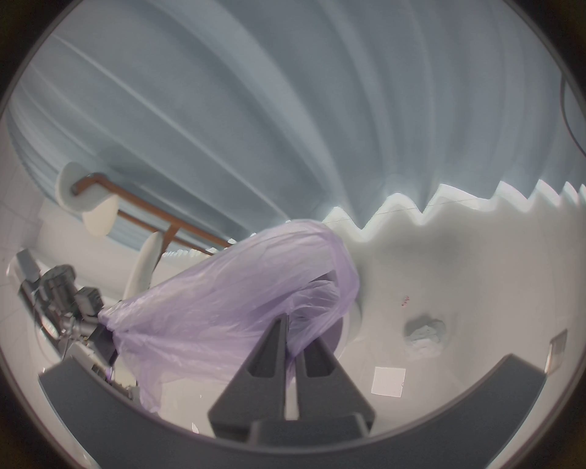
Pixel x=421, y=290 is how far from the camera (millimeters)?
That's 326 mm.

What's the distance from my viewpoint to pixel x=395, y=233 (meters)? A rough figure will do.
That's 0.43 m.

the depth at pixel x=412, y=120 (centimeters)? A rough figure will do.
I'd estimate 20 cm.

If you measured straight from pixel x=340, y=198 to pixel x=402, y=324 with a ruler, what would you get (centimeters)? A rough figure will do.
Just about 37 cm.

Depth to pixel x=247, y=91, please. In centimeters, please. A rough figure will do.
Somewhere near 23 cm.

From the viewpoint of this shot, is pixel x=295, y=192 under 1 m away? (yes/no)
yes

